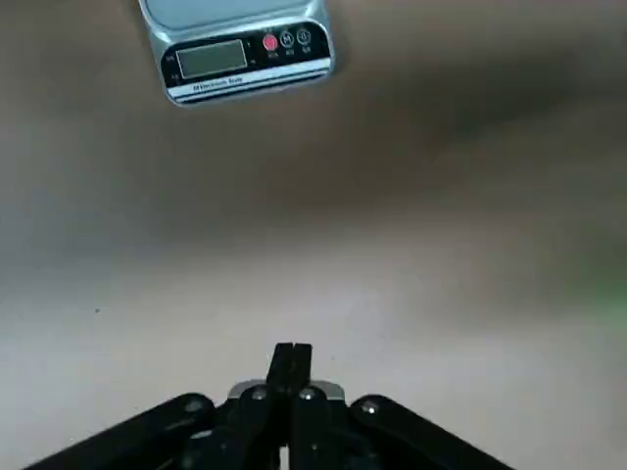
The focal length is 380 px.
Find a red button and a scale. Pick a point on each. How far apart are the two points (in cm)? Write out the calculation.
Red button: pixel (270, 43), depth: about 32.0 cm
Scale: pixel (217, 48), depth: about 31.4 cm
Difference in the image plane: about 4.5 cm
Depth difference = 32.0 - 31.4 = 0.6 cm
Distance = sqrt(difference in the image plane^2 + depth difference^2) = sqrt(4.5^2 + 0.6^2) = 4.5 cm
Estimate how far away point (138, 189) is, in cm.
33.9
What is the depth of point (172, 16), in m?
0.291
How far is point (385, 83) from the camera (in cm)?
35.9
